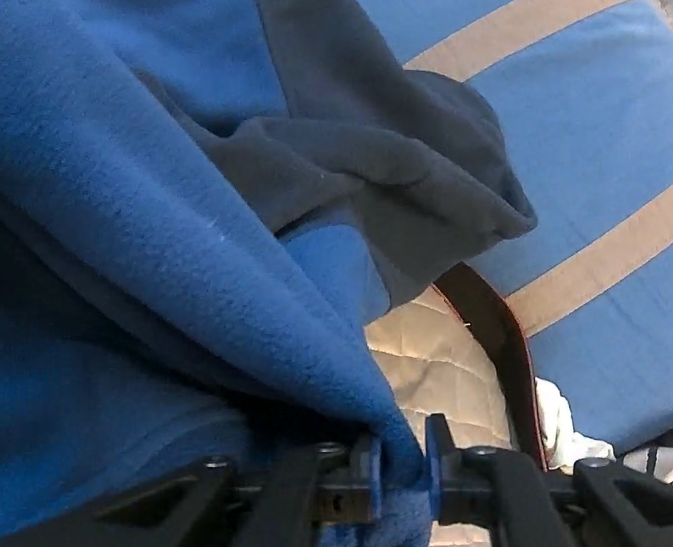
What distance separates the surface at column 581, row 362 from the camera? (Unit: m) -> It's roughly 0.427 metres from the lens.
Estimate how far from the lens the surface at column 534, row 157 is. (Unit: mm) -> 420 millimetres or so.
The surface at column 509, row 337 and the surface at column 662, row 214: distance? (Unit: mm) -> Straight line: 185 millimetres.
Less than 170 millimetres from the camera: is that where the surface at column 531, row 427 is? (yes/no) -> No
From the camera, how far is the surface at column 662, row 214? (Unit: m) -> The surface at column 662, row 214 sits about 0.394 metres away.
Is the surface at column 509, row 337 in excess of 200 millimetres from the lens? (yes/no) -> Yes
